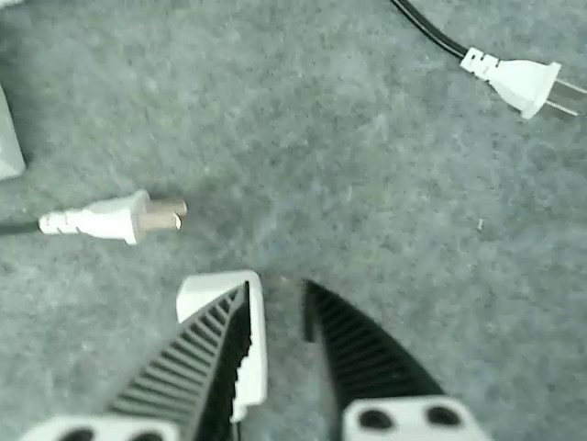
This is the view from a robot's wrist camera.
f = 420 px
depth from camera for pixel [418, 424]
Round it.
7cm
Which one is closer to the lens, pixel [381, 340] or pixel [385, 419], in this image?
Pixel [385, 419]
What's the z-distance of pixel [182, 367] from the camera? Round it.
9cm
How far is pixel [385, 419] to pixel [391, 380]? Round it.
1cm
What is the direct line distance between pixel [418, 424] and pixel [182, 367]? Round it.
5cm
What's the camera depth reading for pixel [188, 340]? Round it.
10cm
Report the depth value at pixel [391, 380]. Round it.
9cm
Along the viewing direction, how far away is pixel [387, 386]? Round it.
8cm
